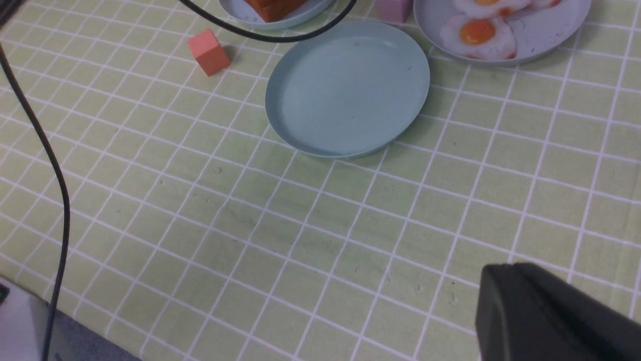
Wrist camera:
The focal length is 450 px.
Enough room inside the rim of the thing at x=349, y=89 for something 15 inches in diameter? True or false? false
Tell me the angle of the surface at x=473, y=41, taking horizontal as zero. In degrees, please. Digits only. 9
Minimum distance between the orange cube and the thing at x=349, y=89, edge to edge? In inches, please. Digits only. 3
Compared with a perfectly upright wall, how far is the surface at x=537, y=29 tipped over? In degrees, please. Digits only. 89
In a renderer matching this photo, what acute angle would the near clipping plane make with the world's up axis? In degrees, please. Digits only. 58
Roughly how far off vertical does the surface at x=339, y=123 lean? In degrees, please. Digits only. 88
